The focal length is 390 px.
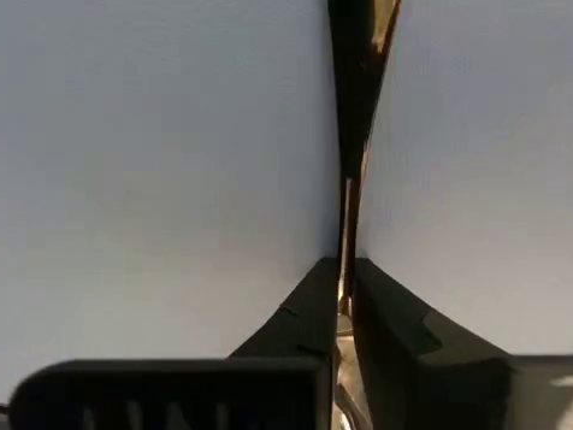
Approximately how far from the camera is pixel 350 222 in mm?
91

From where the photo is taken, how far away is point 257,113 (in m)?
0.077

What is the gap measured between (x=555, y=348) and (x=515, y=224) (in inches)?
2.21

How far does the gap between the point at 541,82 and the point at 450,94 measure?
0.053 ft

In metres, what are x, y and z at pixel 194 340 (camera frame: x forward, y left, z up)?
(0.116, 0.027, -0.037)

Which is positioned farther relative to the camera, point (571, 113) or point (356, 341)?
point (356, 341)

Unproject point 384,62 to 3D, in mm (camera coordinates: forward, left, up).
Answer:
(70, -18, 28)

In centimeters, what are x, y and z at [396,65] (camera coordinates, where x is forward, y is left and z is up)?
(7.1, -2.0, 2.7)

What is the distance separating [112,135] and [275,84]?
1.37 inches

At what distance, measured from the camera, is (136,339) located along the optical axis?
117mm

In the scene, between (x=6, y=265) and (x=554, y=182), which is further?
(x=6, y=265)

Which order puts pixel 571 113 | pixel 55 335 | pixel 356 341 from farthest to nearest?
pixel 55 335 → pixel 356 341 → pixel 571 113

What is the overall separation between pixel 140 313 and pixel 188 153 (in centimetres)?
5.5

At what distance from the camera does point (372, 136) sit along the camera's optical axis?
0.262 ft

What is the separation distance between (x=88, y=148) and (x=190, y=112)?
0.94 inches

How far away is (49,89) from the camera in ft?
0.252

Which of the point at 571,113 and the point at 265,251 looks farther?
the point at 265,251

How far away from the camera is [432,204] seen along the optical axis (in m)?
0.084

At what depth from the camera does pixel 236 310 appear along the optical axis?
108 mm

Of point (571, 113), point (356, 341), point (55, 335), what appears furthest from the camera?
point (55, 335)

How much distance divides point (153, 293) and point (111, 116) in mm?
49

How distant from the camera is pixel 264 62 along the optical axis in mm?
71

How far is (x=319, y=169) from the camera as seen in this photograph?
0.083 meters
